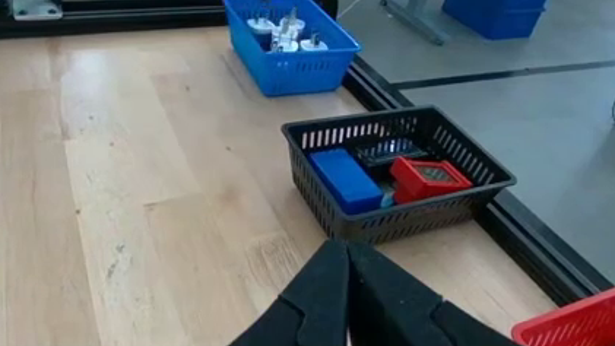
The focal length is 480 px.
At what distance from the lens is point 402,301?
0.074 m

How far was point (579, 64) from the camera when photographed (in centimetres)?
294.4

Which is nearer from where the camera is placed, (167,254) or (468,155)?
(167,254)

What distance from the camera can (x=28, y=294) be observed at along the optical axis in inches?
11.40

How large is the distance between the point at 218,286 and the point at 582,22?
4073 millimetres

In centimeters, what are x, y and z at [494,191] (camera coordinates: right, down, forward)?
(14.5, 1.5, 37.1)

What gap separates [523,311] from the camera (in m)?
0.340

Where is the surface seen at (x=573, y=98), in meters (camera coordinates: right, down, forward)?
(1.429, -0.400, 2.583)

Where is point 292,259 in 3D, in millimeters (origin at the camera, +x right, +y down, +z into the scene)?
(-11, 63, 345)

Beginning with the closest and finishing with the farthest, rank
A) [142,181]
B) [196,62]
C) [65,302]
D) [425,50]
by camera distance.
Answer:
[65,302] → [142,181] → [196,62] → [425,50]

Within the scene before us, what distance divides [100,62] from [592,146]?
2311 millimetres

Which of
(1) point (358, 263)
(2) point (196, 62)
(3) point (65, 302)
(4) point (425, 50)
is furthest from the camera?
(4) point (425, 50)

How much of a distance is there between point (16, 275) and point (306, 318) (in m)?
0.300

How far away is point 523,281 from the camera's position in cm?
36.3

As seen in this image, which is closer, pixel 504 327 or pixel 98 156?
pixel 504 327

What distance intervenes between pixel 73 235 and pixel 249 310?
5.39 inches

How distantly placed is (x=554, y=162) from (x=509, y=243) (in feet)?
6.329

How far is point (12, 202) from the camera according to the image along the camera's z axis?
0.345 m

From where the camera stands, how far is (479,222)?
1.322 feet

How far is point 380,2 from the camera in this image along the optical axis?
3331mm

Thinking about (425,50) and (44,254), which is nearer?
(44,254)

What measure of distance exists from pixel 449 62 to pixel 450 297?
8.498 ft

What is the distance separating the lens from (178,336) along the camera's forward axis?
284 millimetres
